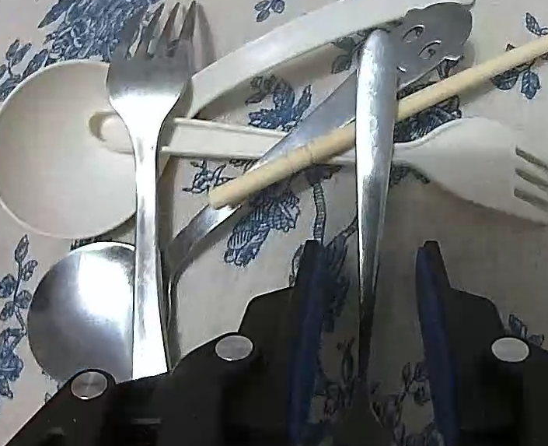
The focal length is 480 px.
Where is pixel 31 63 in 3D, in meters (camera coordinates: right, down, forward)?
(-0.107, -0.061, 0.179)

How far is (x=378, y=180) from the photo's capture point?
0.119 metres

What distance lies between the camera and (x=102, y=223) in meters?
0.141

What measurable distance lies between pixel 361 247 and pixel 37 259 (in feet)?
0.364

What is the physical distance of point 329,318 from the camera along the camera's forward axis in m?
0.131

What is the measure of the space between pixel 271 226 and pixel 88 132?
6.9 centimetres

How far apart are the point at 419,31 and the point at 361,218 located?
0.054 m

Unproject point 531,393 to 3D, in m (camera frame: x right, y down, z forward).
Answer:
(0.039, 0.029, 0.065)

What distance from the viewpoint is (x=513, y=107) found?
13.3 centimetres

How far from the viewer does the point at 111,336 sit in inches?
5.59

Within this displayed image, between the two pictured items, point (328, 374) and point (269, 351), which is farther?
point (328, 374)

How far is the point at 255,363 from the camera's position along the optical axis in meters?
0.083

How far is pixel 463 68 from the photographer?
0.140 metres

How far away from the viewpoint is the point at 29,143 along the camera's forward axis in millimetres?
140

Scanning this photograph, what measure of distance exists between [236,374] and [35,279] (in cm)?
10.7

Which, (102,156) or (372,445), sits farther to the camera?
(102,156)

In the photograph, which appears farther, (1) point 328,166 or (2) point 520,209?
(1) point 328,166

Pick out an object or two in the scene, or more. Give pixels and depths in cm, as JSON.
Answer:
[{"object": "chopstick", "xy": [437, 98], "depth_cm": 13.0}, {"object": "white plastic fork", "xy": [491, 172], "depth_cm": 11.4}, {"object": "metal spoon", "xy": [372, 238], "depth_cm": 12.0}, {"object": "white ladle", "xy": [64, 152], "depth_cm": 14.8}, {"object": "metal fork", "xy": [153, 114], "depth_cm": 14.0}]
